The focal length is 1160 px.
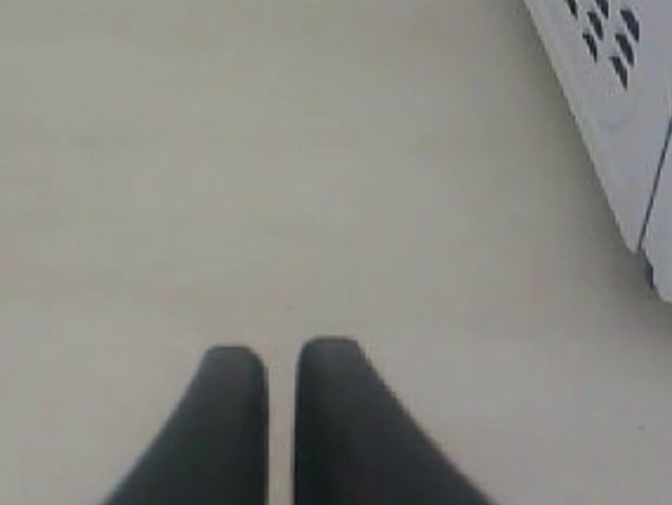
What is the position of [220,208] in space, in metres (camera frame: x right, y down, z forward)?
(-0.045, -0.017, 0.448)

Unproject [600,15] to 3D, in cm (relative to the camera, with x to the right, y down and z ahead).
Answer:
(10.3, -9.3, 45.4)

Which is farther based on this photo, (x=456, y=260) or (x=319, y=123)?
(x=319, y=123)

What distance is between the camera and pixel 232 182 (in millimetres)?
463

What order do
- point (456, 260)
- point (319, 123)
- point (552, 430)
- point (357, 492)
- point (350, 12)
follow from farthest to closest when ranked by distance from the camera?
point (350, 12), point (319, 123), point (456, 260), point (552, 430), point (357, 492)

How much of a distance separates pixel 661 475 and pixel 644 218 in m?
0.09

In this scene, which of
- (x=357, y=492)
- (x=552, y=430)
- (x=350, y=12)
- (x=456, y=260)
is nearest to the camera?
(x=357, y=492)

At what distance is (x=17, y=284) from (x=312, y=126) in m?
0.15

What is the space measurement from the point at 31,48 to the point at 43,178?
0.11 m

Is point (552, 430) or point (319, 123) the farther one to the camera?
point (319, 123)

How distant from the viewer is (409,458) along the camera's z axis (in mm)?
92

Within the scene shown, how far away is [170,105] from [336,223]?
0.11 metres

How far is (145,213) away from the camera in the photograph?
442 millimetres

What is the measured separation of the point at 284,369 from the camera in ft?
1.25

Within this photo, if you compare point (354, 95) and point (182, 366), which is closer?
point (182, 366)

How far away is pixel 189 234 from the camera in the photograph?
435mm

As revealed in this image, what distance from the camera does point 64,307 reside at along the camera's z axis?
1.304ft

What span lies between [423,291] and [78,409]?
0.422 ft

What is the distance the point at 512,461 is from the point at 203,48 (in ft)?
0.90

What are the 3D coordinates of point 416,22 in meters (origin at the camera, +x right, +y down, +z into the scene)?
(0.041, -0.117, 0.586)

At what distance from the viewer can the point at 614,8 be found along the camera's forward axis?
0.44 meters

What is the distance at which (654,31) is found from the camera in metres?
0.39

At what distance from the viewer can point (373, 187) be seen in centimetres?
46.7
